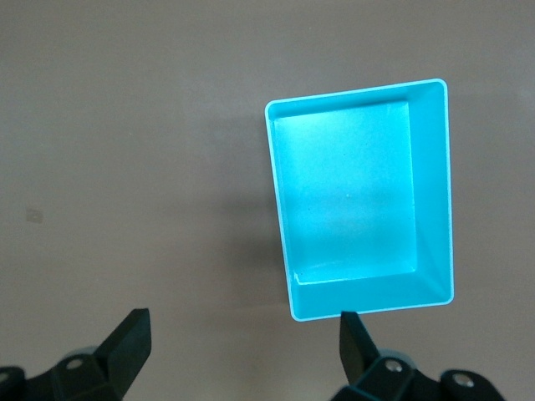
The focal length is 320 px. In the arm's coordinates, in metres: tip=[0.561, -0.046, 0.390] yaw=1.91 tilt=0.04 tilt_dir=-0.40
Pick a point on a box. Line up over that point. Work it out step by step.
Box: pixel (368, 301)
Spot straight below the gripper: (266, 204)
Gap right in the image ≈ 0.160 m
Gap up in the image ≈ -0.145 m
Image right, in the arm's axes = (cos(yaw), sin(yaw)) = (cos(1.91), sin(1.91)) = (-0.333, 0.943)
Image up, in the arm's axes = (-sin(yaw), cos(yaw)) = (-0.943, -0.333)
Move = gap right · image right + gap up · image up = 0.160 · (-0.333, 0.943) + (-0.145) · (-0.943, -0.333) = (0.083, 0.199) m
Target = tip + move = (0.561, -0.046) + (0.083, 0.199) = (0.644, 0.153) m
Length of the move = √(0.083² + 0.199²) = 0.216 m
Already lined up (within 0.02 m)? 0.216 ≥ 0.02, so no
